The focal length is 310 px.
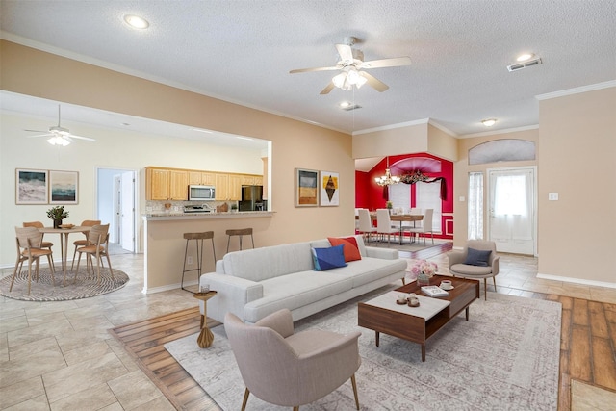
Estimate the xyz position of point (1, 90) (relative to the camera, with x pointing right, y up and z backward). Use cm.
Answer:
(-312, 116, -316)

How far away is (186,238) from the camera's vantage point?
4.51 m

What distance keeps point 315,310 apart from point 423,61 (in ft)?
10.4

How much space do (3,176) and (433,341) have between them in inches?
305

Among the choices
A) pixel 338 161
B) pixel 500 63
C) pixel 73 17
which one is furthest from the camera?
pixel 338 161

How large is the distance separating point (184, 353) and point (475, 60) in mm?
4423

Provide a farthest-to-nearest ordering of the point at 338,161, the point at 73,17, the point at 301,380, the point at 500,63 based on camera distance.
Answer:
1. the point at 338,161
2. the point at 500,63
3. the point at 73,17
4. the point at 301,380

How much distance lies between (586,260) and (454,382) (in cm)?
415

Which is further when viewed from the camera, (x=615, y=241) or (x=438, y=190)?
(x=438, y=190)

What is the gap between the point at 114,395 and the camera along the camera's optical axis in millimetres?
2070

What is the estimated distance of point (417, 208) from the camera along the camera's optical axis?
35.9 ft

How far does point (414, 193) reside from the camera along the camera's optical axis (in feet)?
37.2

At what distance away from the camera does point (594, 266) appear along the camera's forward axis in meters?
4.70

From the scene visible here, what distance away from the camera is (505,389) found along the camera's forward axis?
2107 millimetres

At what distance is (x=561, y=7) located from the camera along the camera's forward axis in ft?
8.86

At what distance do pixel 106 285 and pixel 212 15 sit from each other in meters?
4.13

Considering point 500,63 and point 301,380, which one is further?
point 500,63

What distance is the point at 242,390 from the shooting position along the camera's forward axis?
2.11 m

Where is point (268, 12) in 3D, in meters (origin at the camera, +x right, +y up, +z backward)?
(-0.36, 1.72, -2.77)

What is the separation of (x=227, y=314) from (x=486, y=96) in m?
5.28

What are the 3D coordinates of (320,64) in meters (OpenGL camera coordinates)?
(0.16, 1.74, -3.83)

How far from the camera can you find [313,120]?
6.39 metres
